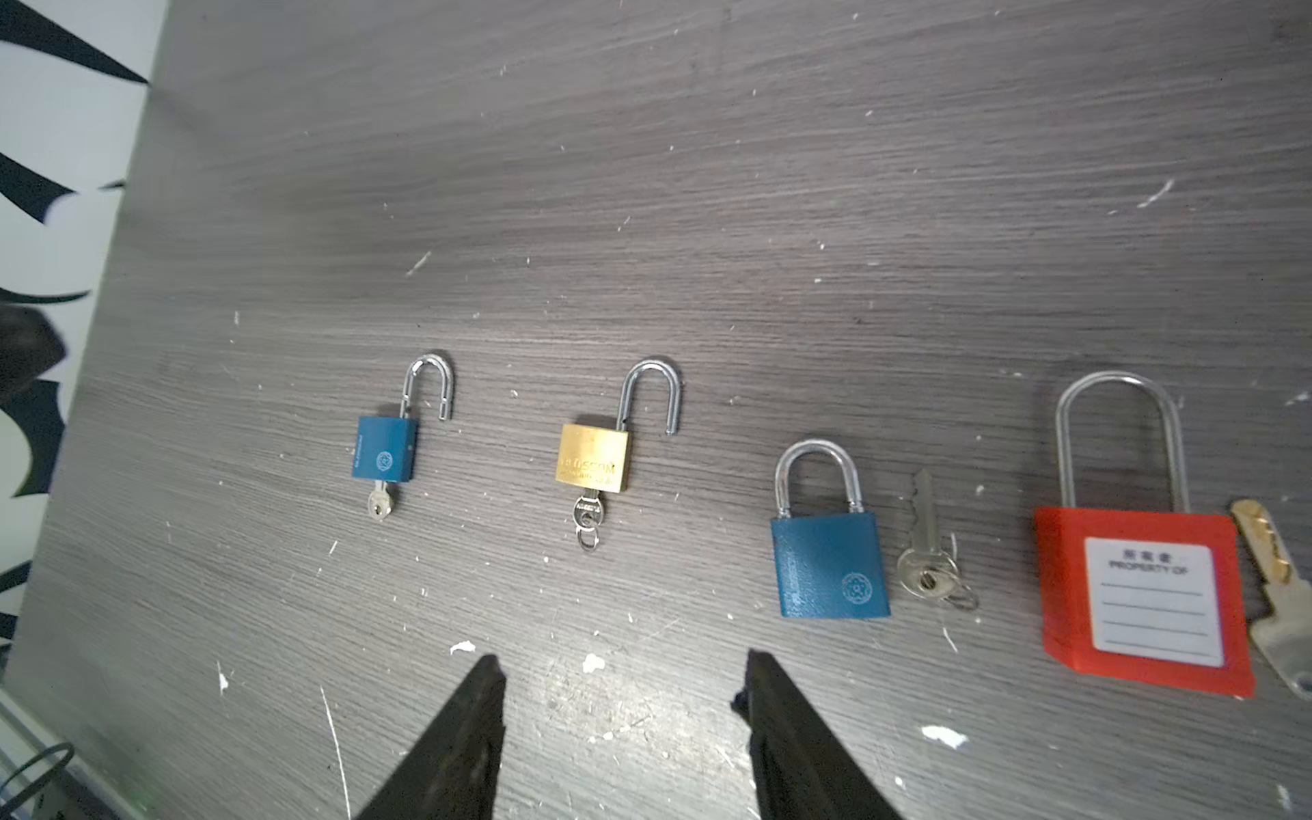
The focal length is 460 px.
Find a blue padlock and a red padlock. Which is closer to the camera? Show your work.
Blue padlock: at (827, 548), depth ≈ 17.1 cm
Red padlock: at (1141, 590), depth ≈ 13.3 cm
Depths: 13.3 < 17.1
Answer: red padlock
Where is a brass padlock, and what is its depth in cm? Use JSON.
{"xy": [590, 465], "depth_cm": 21.7}
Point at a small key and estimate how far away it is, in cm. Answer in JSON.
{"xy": [380, 499], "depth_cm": 26.7}
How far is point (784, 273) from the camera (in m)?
0.205
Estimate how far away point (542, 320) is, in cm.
25.0
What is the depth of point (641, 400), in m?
0.222
